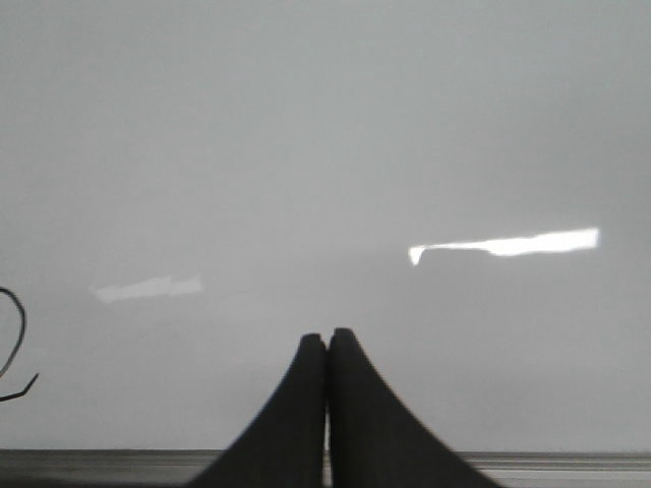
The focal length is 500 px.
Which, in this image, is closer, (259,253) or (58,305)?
(259,253)

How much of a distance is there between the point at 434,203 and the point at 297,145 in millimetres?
82

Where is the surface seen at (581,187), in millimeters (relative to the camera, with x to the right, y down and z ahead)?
(121, -22, 241)

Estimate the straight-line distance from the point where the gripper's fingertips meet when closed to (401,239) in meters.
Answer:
0.153

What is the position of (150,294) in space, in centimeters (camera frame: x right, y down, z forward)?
(-10.9, 3.7, 30.3)

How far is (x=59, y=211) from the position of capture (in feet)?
1.055

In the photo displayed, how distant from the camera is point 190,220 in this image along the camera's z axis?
0.969 feet

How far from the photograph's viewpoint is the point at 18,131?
1.078ft

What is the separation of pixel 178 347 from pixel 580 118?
25.0 centimetres

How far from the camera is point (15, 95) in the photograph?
1.081ft

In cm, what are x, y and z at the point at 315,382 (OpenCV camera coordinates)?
(-0.3, 2.7, 8.9)

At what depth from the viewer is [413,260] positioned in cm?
26.1

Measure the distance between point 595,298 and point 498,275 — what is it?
4.5 cm

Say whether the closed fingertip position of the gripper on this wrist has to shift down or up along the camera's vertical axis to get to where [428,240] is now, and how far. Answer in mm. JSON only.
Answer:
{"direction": "up", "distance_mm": 28}

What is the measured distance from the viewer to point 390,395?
0.085 m

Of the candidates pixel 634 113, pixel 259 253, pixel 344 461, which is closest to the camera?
pixel 344 461

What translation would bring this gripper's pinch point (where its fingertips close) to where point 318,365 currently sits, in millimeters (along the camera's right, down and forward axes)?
(-3, -7, -22)

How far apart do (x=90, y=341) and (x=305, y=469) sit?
29.5 cm

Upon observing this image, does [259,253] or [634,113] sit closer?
[634,113]

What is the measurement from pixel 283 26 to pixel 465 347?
7.83 inches

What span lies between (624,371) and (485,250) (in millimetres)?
84

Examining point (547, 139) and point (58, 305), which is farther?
point (58, 305)

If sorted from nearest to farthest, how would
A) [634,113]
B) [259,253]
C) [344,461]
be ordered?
[344,461], [634,113], [259,253]

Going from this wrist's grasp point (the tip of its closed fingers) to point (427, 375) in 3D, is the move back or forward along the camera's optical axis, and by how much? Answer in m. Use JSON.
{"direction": "forward", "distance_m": 0.143}

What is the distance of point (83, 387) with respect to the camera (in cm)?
31.6

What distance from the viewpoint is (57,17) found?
31.9 cm

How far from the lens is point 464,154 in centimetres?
25.4
